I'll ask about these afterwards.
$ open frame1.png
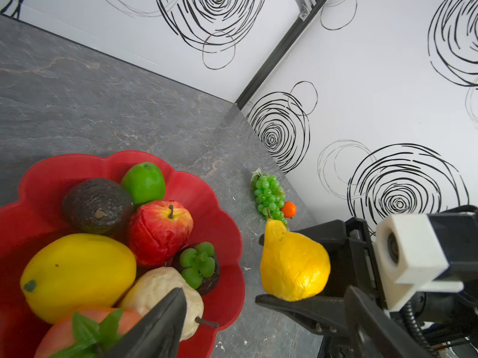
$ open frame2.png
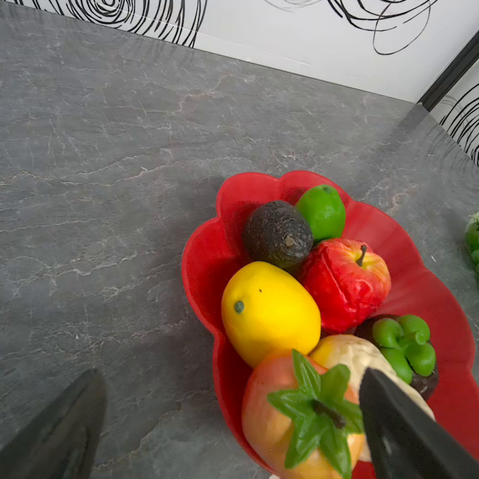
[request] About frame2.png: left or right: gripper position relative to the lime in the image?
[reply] left
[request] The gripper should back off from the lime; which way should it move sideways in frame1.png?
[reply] right
